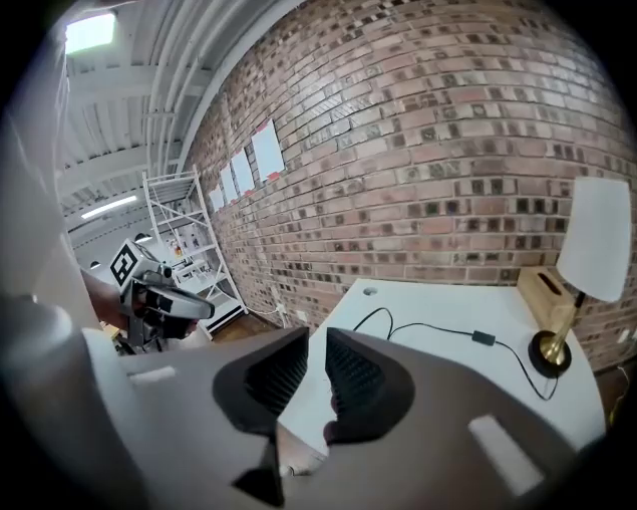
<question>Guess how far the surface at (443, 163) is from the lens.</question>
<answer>Roughly 13.9 in.</answer>
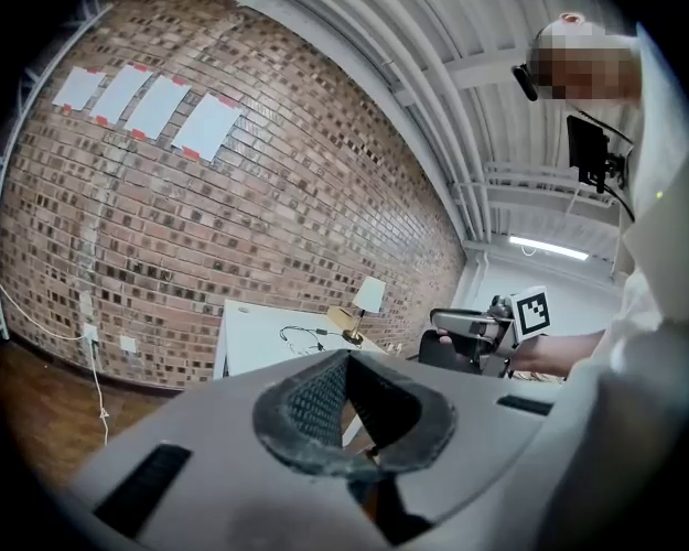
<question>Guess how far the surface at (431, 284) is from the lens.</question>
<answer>Roughly 91.1 in.</answer>
